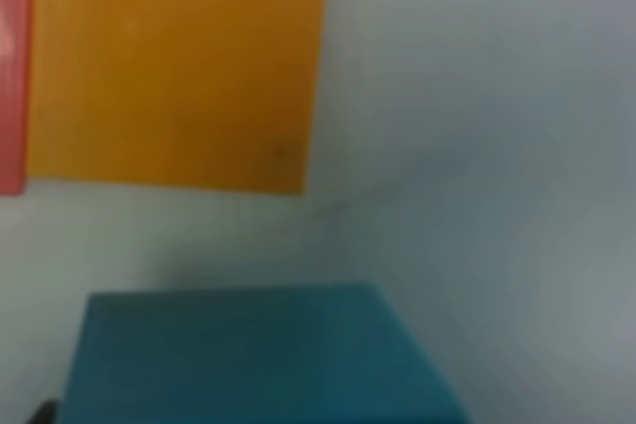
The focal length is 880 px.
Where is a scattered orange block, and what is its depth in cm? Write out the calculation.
Position in the image: (181, 3)
Edges: (33, 27), (319, 46)
Size in pixels = sqrt((319 - 33)^2 + (46 - 27)^2) = 287 px
True size ≈ 4.0 cm
Depth = focal length * true size / size in pixels = 880 * 4.0 / 287 = 12.3 cm
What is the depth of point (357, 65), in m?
0.164
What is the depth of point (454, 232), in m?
0.171
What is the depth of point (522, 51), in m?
0.166
